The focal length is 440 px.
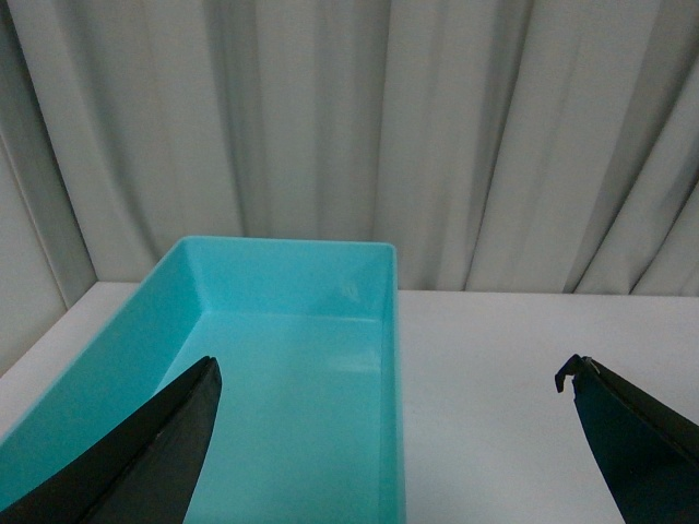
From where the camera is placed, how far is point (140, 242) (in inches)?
21.85

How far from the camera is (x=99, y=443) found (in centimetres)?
7.1

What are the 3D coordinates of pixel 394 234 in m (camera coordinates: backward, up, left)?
(-0.533, 0.042, -0.056)

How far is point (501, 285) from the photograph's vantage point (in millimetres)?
575

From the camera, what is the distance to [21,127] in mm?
453

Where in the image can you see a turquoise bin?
(388, 328)

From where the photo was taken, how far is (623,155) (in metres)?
0.471

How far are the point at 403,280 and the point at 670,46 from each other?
365 millimetres

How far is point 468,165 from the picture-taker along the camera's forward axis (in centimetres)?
47.6

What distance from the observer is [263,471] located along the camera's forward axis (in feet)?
1.159

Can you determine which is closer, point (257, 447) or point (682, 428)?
point (682, 428)

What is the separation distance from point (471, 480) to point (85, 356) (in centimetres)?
31.8

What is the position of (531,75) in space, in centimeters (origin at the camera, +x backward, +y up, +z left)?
(-41.2, 18.3, -17.4)

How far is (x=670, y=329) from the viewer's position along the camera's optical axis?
1.717ft

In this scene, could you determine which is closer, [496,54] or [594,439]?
[594,439]

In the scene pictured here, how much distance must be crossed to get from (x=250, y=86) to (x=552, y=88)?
0.301m

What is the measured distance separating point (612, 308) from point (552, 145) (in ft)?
0.798

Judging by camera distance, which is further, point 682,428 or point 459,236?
point 459,236
